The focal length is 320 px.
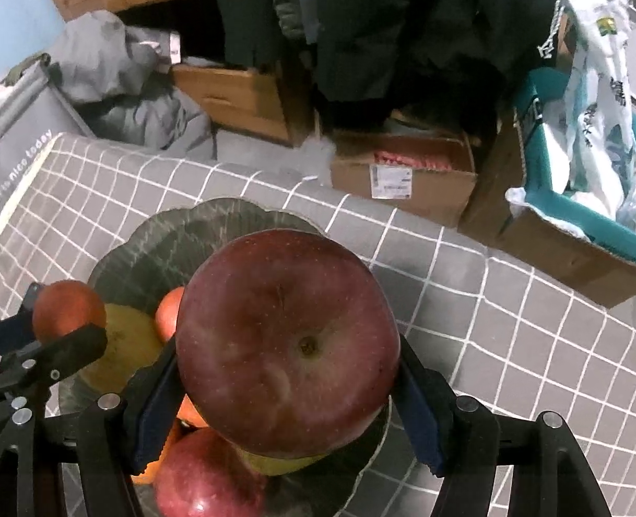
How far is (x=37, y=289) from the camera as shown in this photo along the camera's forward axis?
10.11 inches

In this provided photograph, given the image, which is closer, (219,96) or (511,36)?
(511,36)

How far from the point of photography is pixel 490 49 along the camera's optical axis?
30.7cm

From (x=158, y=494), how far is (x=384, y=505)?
13.1 centimetres

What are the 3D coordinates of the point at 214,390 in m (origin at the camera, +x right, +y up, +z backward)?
(-0.025, -0.033, -0.072)

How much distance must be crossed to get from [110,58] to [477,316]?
740 millimetres

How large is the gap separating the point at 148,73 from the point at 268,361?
758 millimetres

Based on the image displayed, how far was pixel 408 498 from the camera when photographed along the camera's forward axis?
0.498ft

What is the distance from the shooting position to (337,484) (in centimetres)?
14.1

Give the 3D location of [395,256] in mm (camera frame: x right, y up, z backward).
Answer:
(55, 1, -224)

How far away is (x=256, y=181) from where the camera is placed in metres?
0.26

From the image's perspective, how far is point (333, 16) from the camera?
0.29 metres

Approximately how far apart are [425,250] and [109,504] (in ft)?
0.73

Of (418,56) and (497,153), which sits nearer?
(418,56)

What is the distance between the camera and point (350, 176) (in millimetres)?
559

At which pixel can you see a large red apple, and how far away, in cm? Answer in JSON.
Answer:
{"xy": [288, 342], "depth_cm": 7.7}

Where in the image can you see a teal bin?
(615,210)

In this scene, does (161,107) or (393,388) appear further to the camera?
(161,107)

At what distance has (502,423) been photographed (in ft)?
0.22
